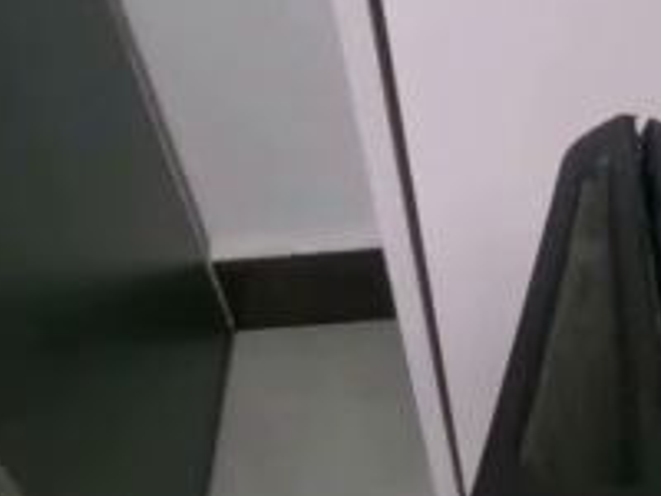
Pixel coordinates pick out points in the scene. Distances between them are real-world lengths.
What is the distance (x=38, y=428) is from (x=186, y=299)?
22.3 centimetres

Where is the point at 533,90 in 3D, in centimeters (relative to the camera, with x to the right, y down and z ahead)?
(5.8, -4.5, 31.0)

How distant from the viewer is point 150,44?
672 millimetres

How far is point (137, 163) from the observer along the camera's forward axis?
0.662 meters

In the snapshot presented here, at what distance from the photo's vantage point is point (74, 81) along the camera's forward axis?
582 mm

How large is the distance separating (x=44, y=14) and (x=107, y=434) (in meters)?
0.213

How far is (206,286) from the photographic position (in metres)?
0.779

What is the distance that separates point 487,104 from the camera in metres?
0.314

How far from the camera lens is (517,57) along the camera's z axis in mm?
300

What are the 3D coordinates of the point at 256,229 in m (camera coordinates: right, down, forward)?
(-0.048, -0.013, 0.783)

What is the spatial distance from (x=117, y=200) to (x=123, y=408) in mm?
112

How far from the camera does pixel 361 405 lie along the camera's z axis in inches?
30.51

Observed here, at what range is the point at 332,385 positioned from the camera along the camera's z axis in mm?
790

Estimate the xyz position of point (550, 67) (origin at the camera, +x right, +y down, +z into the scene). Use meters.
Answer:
(0.062, -0.051, 0.303)

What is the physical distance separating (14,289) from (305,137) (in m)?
0.256

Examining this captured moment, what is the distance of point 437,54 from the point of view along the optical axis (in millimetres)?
300
